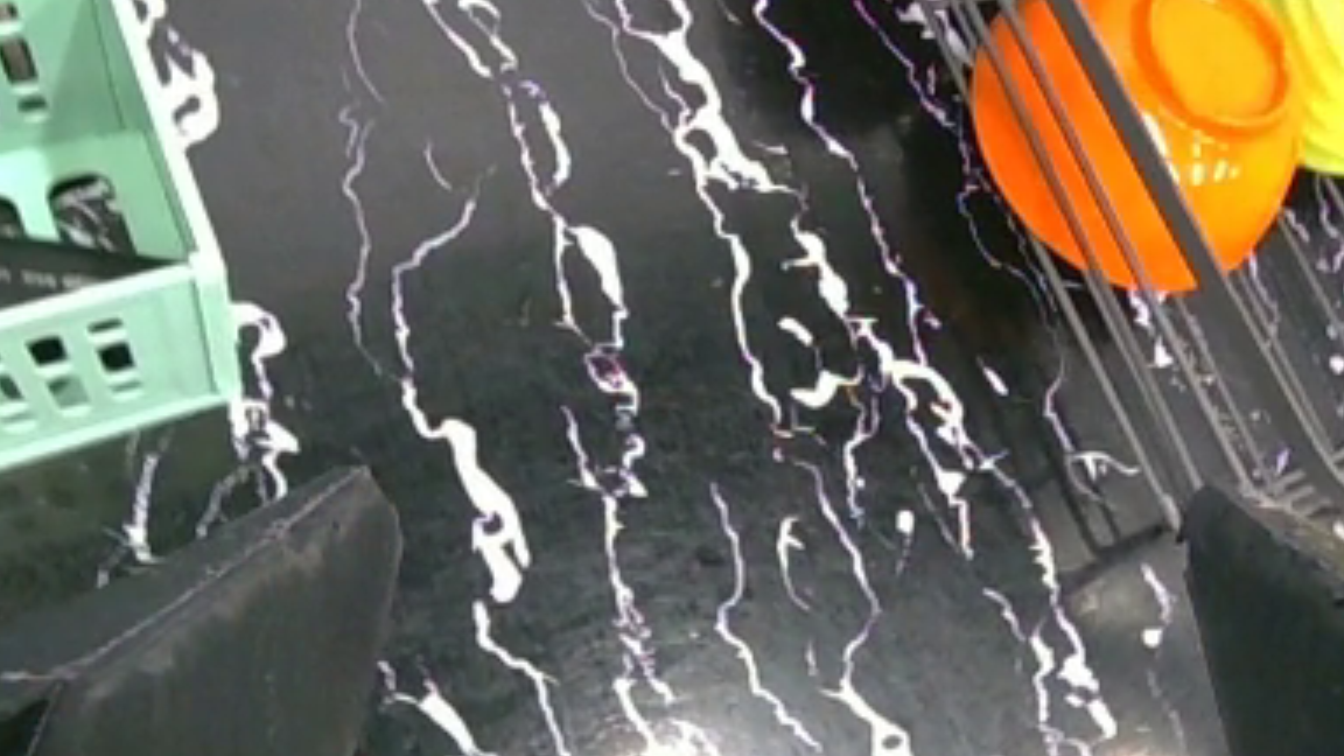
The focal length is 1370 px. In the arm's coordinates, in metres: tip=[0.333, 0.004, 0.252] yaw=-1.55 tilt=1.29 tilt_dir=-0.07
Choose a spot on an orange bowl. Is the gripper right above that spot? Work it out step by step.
Orange bowl: pixel (1202, 61)
Spot straight below the gripper: (514, 749)
Offset right in the picture ~ 0.178 m
Offset up in the picture ~ 0.203 m
Picture right, in the arm's axes = (cos(yaw), sin(yaw)) = (cos(-1.55), sin(-1.55)) = (0.021, -1.000)
Picture up, in the arm's axes = (-sin(yaw), cos(yaw)) = (1.000, 0.021)
Move = offset right * picture right + offset up * picture up = 0.178 * (0.021, -1.000) + 0.203 * (1.000, 0.021) = (0.207, -0.174) m
New position = tip + move = (0.333, 0.004) + (0.207, -0.174) = (0.540, -0.170) m
Distance to move = sqrt(0.207**2 + (-0.174)**2) = 0.270 m
Lined up (within 0.02 m)? 0.270 >= 0.02, so no
